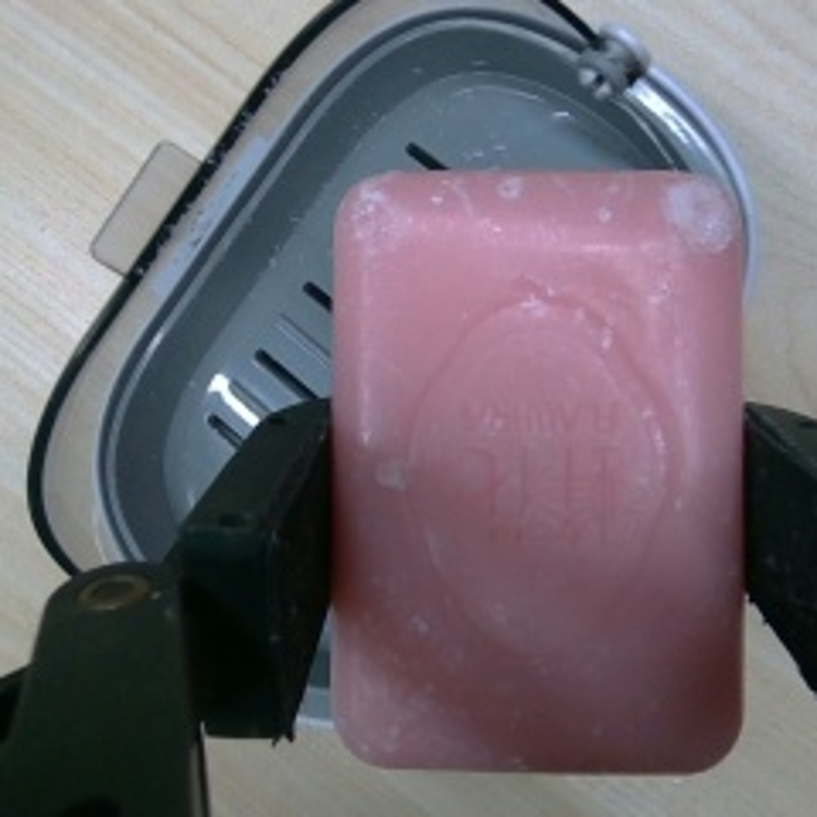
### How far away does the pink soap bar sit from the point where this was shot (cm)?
8.4 cm

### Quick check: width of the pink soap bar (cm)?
4.8 cm

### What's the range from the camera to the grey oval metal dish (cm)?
13.4 cm

